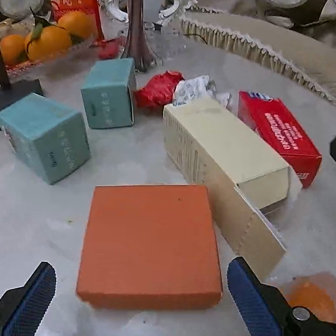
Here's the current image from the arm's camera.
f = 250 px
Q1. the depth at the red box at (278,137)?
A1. 0.168 meters.

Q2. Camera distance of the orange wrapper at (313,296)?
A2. 0.097 meters.

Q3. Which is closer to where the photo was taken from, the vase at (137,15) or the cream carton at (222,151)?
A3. The cream carton.

